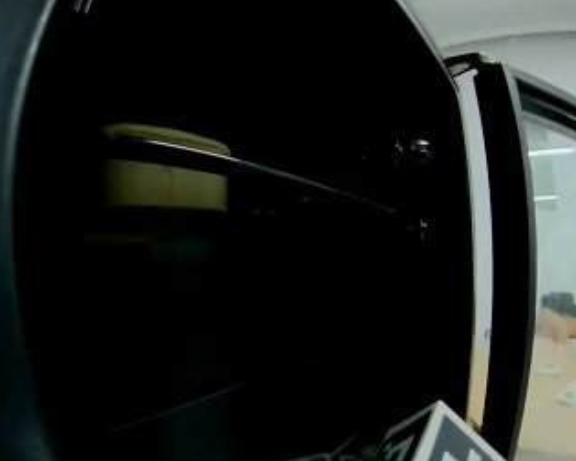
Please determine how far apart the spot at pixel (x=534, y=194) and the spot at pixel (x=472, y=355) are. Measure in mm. 210
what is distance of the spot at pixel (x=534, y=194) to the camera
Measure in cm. 26.2
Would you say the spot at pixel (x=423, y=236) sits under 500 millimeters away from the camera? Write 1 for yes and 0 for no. 1
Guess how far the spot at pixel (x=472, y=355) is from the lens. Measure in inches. 9.5
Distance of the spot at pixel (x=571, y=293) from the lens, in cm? 25.8
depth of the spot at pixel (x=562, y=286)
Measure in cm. 25.8
